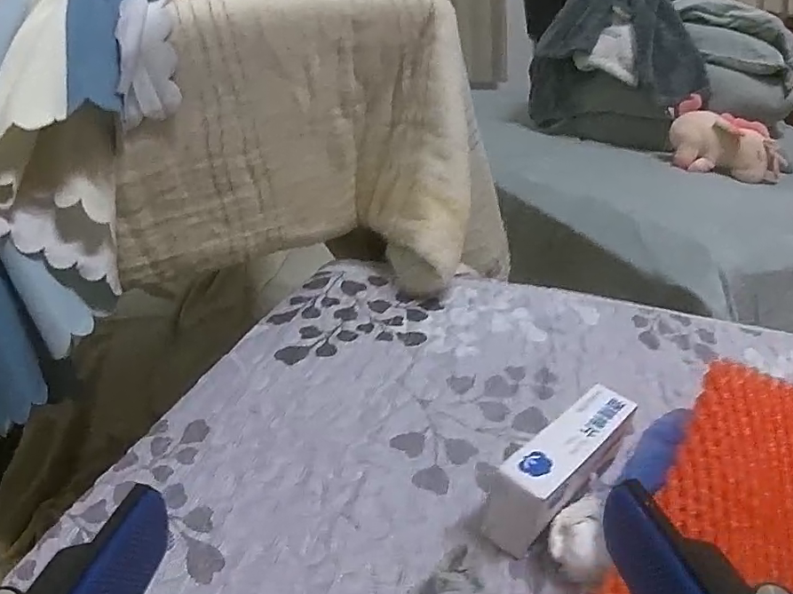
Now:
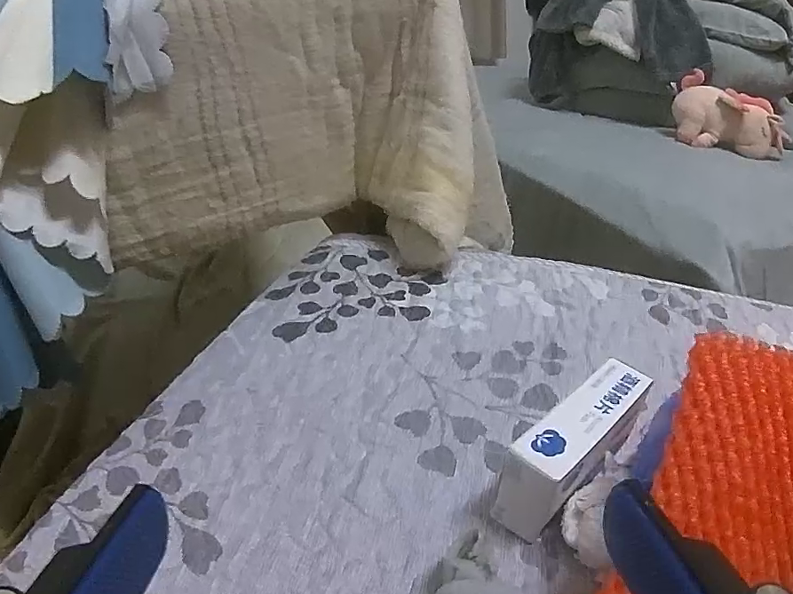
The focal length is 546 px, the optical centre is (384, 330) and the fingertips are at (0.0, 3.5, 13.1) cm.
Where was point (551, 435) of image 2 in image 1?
[537, 457]
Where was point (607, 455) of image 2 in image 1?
[593, 476]
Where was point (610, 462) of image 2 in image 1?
[596, 482]
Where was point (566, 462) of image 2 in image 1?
[552, 482]
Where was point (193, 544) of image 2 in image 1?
[197, 556]
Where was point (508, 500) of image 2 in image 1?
[497, 517]
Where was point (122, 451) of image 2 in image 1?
[129, 467]
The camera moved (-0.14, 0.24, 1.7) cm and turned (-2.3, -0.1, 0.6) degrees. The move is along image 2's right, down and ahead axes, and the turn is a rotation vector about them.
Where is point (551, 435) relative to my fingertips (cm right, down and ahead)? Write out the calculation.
Match in image 1: (537, 457)
Lens distortion: small
Without the rotation = (537, 457) rotated by (2.3, 0.1, -0.6) degrees = (538, 433)
Disparity in x = 538 - 551 = -13 px
Pixels from centre = 538 - 384 = 154 px
Depth = (focal length · move right - pixels from centre · move ahead) / disparity = (546 · (-0.14) - 154 · 1.7) / (-13) = (-76.44 - 261.8) / (-13) = -338.24 / (-13) = 26.0 cm
Right of the camera ≈ 8.3 cm
Down from the camera ≈ 5.3 cm
From the fingertips = (right, down, depth) - fingertips = (8.3, 5.3, 26.0) - (0.0, 3.5, 13.1) = (8.3, 1.8, 12.9) cm
Between the fingers? no
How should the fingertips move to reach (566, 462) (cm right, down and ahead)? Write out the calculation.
Match in image 1: (552, 482)
Lens distortion: too large to triangulate
Depth ≈ 24.0 cm
Right of the camera ≈ 8.5 cm
Down from the camera ≈ 6.2 cm
From the fingertips = (right, down, depth) - fingertips = (8.5, 6.2, 24.0) - (0.0, 3.5, 13.1) = (8.5, 2.7, 10.9) cm
Between the fingers? no
